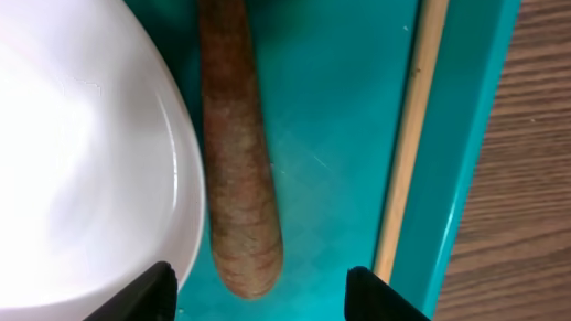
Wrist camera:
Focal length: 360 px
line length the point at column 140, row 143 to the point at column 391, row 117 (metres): 0.09
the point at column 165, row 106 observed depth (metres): 0.12
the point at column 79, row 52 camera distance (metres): 0.11
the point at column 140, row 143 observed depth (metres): 0.12
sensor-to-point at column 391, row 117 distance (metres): 0.13
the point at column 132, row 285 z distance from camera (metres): 0.08
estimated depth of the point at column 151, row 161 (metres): 0.13
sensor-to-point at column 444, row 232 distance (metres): 0.14
